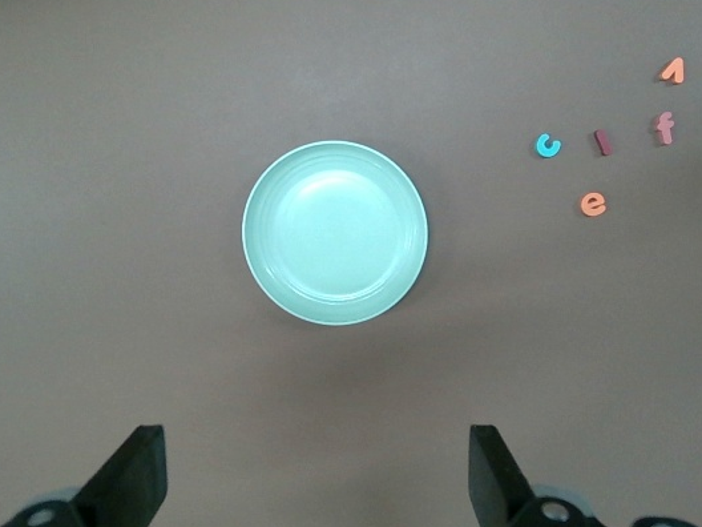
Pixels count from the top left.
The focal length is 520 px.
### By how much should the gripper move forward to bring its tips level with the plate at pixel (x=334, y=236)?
407 mm.

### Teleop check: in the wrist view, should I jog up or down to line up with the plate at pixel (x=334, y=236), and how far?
Up 32 mm.

